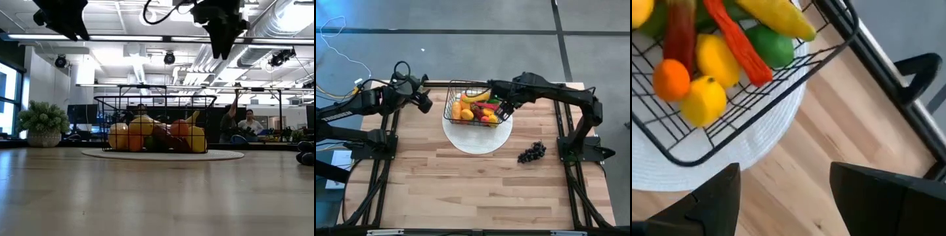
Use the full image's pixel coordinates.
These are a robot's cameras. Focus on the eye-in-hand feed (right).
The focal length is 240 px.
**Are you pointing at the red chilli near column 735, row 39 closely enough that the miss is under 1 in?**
no

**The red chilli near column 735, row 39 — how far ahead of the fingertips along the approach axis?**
0.197 m

